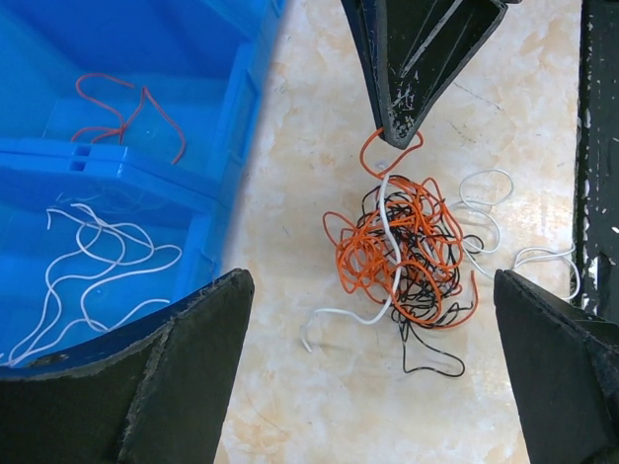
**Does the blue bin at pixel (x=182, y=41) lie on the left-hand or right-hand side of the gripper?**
left

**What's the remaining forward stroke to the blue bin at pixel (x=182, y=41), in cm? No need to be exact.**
about 28 cm

